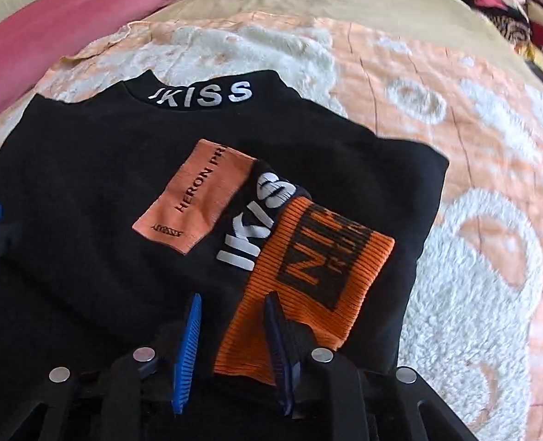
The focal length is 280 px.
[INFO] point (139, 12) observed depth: 48.9 cm.
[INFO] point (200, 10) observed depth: 46.2 cm.
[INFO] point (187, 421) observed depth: 9.2 cm.
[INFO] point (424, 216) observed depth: 12.6 cm.
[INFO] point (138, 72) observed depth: 28.5 cm.
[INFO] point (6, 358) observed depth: 9.4 cm.
